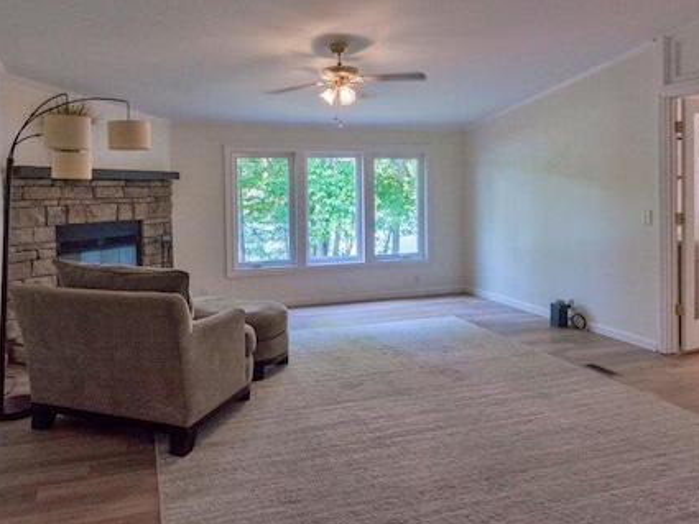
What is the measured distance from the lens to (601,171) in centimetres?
549

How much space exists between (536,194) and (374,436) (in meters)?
4.17

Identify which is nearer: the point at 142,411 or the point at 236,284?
the point at 142,411

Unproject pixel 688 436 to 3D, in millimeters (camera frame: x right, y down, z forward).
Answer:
(1737, 894, 3101)

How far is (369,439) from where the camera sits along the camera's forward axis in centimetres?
321

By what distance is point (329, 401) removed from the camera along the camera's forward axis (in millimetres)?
3834

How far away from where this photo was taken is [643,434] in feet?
10.3

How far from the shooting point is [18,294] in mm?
3285

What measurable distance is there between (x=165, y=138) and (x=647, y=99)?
481 centimetres

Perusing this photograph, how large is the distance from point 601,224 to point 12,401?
4.83m

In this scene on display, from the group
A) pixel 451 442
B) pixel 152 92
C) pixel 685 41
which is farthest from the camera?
pixel 152 92

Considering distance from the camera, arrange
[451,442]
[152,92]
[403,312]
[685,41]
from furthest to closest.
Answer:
[403,312], [152,92], [685,41], [451,442]

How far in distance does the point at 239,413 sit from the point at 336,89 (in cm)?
234

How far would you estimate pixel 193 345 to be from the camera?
3083 millimetres

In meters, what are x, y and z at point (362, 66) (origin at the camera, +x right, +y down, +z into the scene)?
(0.11, -1.59, 5.04)

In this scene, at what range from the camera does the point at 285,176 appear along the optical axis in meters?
7.60

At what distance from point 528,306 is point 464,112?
2353 millimetres

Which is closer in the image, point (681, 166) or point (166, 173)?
point (681, 166)

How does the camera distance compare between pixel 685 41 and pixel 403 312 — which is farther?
pixel 403 312

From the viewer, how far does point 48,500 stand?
2.62m

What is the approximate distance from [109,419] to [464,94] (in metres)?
4.61

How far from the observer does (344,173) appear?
786 cm

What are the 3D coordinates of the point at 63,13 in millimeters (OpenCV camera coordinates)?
(-1664, -1444, 3650)
